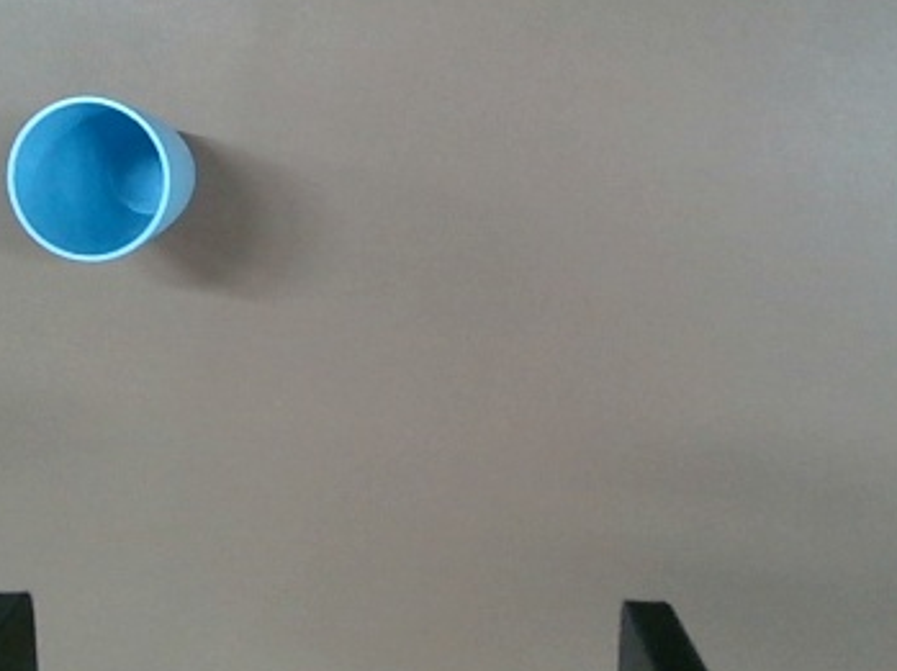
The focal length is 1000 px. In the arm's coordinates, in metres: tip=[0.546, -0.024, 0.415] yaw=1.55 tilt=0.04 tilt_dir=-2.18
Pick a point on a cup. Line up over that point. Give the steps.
Cup: at (101, 181)
Where the gripper would land: (403, 295)
Error right in the image ~ -0.171 m
Error up in the image ~ 0.068 m
Image right, in the arm's axes = (cos(yaw), sin(yaw)) = (cos(1.55), sin(1.55)) = (0.021, 1.000)
Image up, in the arm's axes = (-sin(yaw), cos(yaw)) = (-1.000, 0.021)
Move = error right * image right + error up * image up = -0.171 * (0.021, 1.000) + 0.068 * (-1.000, 0.021) = (-0.072, -0.170) m
Target = tip + move = (0.546, -0.024) + (-0.072, -0.170) = (0.474, -0.194) m
Length of the move = sqrt((-0.072)**2 + (-0.170)**2) = 0.185 m
Lined up already (within 0.02 m)? 0.185 >= 0.02, so no
